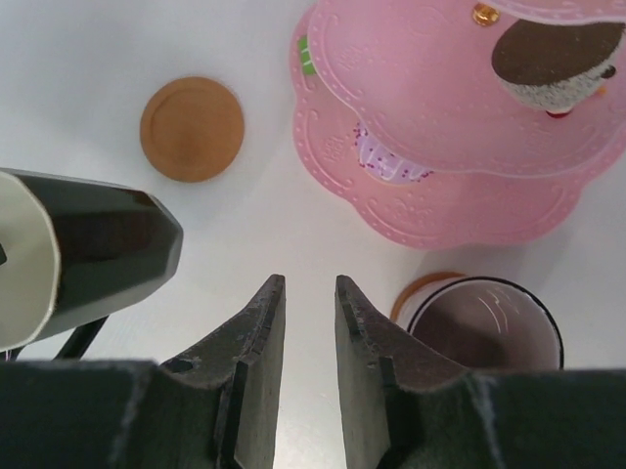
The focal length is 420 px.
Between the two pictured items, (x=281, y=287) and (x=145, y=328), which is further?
(x=145, y=328)

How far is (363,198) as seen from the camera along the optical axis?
0.330 metres

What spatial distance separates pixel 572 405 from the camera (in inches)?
1.25

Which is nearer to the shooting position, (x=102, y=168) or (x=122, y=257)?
(x=122, y=257)

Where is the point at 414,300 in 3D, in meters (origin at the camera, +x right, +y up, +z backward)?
(0.071, -0.046, -0.297)

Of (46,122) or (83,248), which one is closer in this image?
(83,248)

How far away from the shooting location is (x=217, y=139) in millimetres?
351

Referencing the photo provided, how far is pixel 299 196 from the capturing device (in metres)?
0.346

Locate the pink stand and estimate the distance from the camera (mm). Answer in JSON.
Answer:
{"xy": [483, 210], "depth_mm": 323}

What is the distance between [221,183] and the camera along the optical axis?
0.353 metres

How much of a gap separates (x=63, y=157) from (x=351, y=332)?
0.367 meters

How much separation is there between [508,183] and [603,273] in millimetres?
100

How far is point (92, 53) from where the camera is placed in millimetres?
373

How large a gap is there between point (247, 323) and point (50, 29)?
1.358ft

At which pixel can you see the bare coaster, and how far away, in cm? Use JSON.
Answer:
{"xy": [191, 128], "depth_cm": 35.4}

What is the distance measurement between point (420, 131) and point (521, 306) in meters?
0.121

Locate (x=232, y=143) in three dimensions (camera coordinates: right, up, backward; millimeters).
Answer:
(-67, 76, -350)

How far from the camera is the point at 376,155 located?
0.307 meters

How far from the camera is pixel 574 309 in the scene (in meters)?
0.320
